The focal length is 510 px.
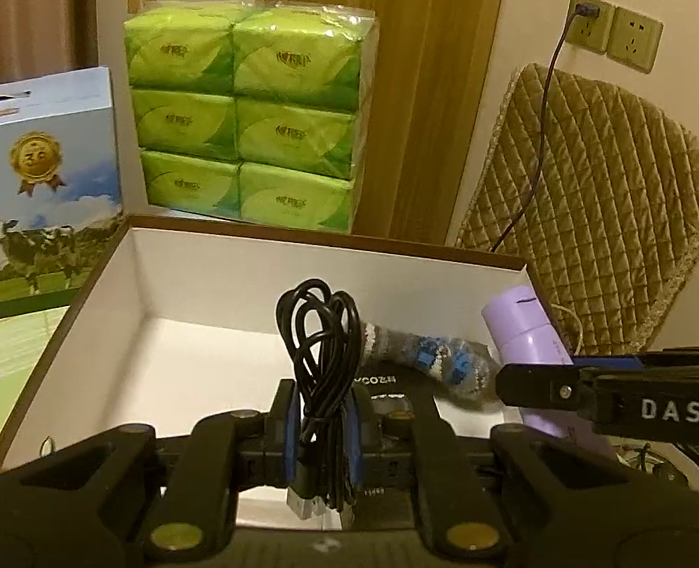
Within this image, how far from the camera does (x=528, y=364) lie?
0.200 meters

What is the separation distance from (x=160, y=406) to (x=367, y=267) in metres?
0.207

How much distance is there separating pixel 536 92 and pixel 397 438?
81.5cm

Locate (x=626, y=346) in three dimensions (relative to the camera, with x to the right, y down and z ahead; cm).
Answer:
(46.3, 10.7, 75.1)

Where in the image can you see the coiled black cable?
[319,374]

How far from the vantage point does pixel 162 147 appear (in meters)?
0.551

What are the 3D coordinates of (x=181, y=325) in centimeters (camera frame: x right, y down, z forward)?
(-15.8, 4.0, 45.8)

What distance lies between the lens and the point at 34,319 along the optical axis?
17.04 inches

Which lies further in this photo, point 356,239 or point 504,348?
point 356,239

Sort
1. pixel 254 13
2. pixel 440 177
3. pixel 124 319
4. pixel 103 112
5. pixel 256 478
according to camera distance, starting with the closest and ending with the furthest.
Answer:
pixel 256 478, pixel 103 112, pixel 124 319, pixel 254 13, pixel 440 177

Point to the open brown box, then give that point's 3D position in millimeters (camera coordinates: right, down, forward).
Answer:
[82, 313], at (-185, 22, 316)

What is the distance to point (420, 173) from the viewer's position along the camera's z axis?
3.037 ft

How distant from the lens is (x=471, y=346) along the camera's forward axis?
1.503 feet

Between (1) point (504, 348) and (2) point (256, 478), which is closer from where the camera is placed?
(2) point (256, 478)

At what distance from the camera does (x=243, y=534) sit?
0.203 feet

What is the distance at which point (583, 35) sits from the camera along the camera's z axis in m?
0.717

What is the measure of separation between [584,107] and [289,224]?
52.3cm

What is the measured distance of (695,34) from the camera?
0.572 meters

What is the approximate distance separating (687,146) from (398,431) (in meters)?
0.743
